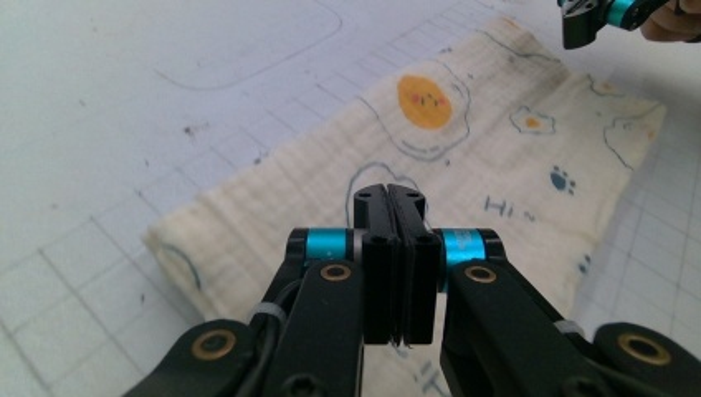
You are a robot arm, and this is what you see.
Looking at the point at (589, 70) and the point at (265, 55), the camera sits closer to the point at (265, 55).
The distance between the lens and the point at (189, 235) is 13 cm.
Along the camera's viewing axis, the point at (83, 133) is 17 cm out.
From the lens, the point at (440, 245) is about 8 cm away.
The point at (134, 210) is more remote from the camera than the point at (386, 334) by 7 cm.
The estimated distance from the point at (440, 245) to the point at (83, 133) is 18 cm.
